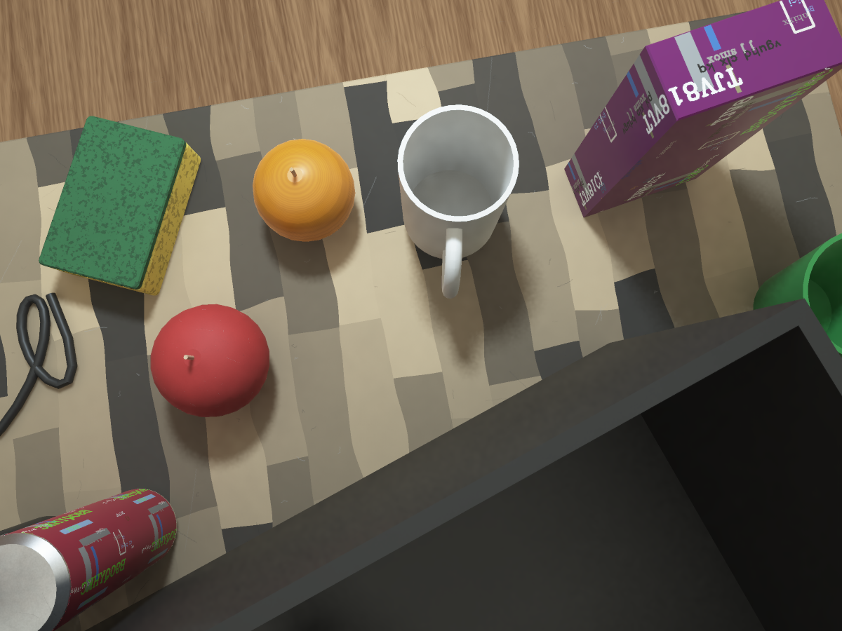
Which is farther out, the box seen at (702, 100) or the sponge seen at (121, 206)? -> The sponge.
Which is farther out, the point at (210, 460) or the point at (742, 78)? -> The point at (210, 460).
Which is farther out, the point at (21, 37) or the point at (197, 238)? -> The point at (21, 37).
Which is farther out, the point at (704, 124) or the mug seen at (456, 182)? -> The mug seen at (456, 182).
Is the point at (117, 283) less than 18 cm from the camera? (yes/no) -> No.
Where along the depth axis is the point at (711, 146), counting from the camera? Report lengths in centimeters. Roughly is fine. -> 36 cm.
